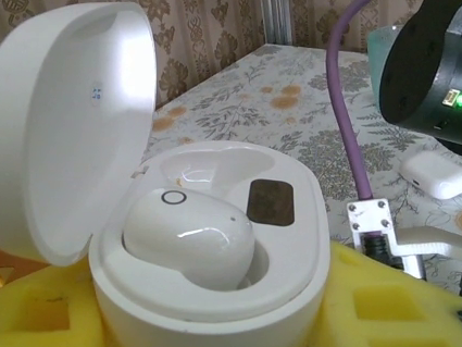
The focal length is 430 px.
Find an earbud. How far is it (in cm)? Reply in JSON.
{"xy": [186, 231], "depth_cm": 6.2}
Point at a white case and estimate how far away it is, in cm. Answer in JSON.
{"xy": [433, 173], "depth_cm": 39.0}
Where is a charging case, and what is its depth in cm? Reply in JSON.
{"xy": [85, 115], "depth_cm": 8.3}
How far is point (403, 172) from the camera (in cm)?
41.5
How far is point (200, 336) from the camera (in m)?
0.053
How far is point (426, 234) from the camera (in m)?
0.210
